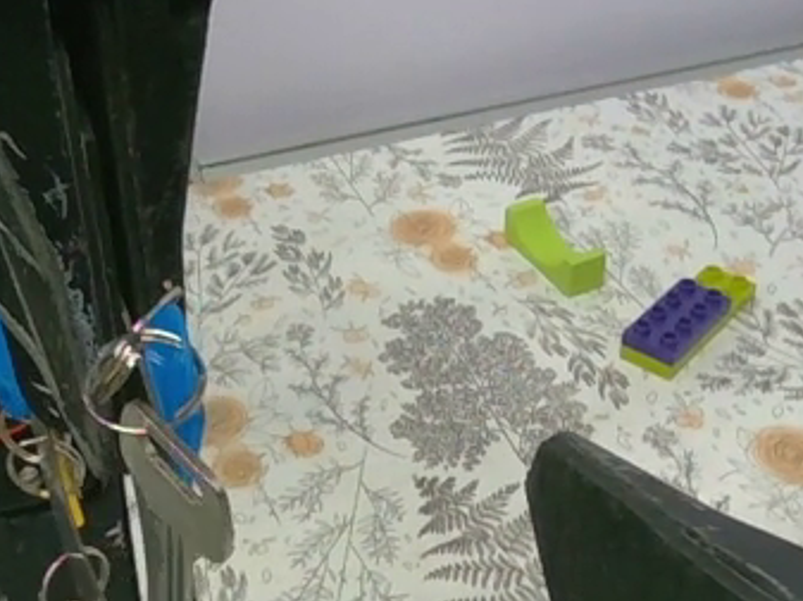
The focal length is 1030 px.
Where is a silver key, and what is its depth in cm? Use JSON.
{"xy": [187, 504], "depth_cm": 16.2}
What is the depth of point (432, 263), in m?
0.679
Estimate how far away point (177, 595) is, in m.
0.180
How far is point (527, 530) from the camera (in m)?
0.503
